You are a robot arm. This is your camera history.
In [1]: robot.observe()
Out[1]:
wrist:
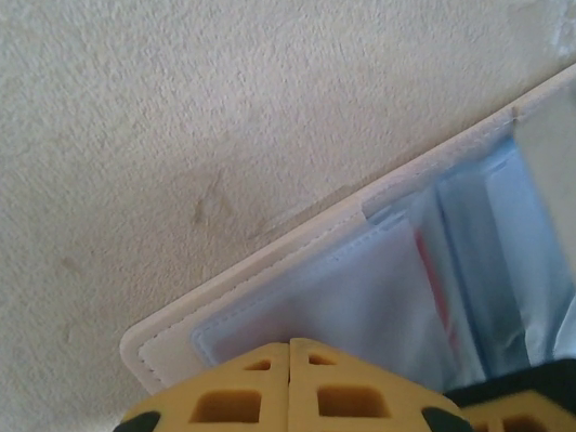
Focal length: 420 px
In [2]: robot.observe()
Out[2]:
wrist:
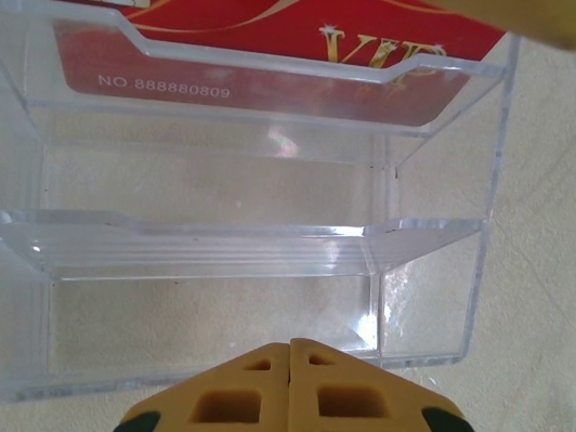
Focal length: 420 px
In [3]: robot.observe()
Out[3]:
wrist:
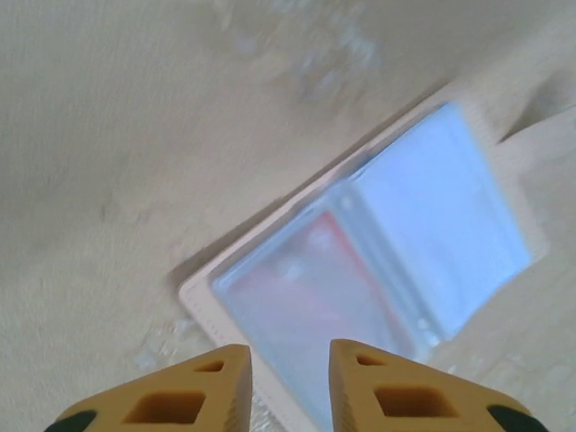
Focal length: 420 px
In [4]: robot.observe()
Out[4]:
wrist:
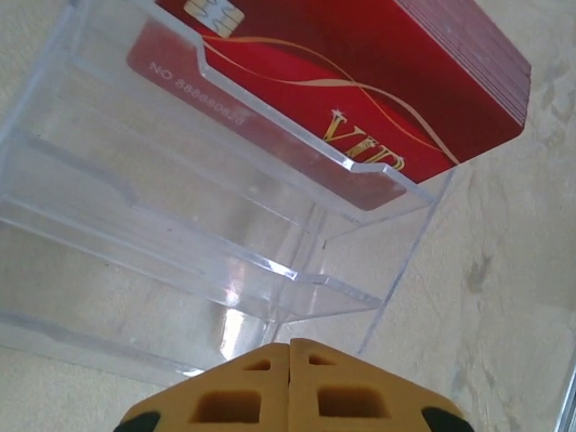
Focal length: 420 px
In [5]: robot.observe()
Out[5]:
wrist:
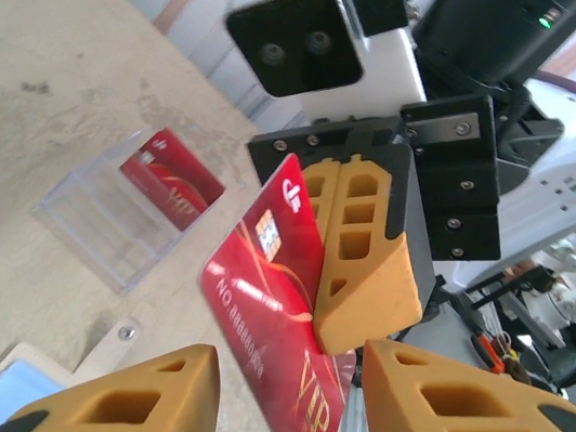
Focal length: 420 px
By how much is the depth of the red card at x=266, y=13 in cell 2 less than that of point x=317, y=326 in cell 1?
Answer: 0.023 meters.
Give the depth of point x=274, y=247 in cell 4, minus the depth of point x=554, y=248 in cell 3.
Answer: -0.070 meters.
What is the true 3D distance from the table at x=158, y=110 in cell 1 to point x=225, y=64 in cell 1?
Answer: Around 0.015 meters.
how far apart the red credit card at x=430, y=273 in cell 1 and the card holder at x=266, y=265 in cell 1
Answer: Around 0.043 meters.
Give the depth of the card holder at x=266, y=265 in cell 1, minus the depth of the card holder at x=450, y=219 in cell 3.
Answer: -0.110 meters.
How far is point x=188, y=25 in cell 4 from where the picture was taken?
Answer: Around 0.090 meters.
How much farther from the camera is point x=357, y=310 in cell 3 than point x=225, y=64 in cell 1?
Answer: 0.119 meters.
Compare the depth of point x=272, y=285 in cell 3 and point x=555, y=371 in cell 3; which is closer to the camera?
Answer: Point x=272, y=285 in cell 3.
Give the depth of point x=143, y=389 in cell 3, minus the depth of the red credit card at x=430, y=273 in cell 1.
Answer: -0.035 meters.
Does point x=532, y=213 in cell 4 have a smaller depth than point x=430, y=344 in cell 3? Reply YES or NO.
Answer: NO.
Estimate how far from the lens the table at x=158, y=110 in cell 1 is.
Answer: Around 0.074 meters.
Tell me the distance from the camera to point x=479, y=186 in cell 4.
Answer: Around 0.222 meters.
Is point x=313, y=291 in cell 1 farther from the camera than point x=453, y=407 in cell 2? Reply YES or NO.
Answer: YES.
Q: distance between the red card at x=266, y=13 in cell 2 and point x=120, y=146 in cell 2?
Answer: Around 0.065 meters.
